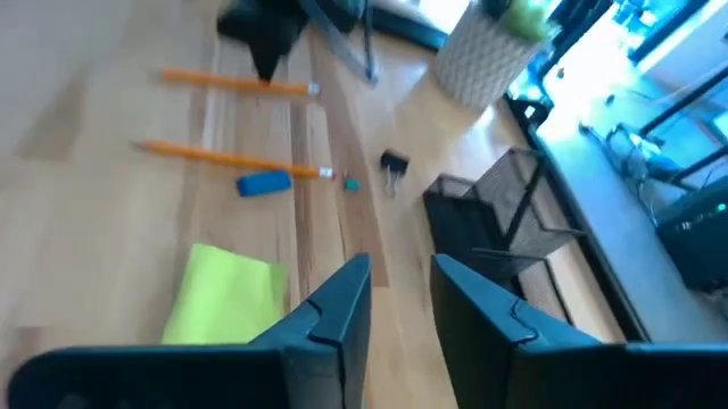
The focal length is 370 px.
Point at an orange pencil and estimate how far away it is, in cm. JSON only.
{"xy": [175, 75], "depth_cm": 37.8}
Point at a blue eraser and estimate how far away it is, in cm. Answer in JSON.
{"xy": [262, 183], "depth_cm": 34.4}
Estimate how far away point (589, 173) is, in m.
2.559
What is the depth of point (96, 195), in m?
0.279
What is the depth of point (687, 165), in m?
2.844
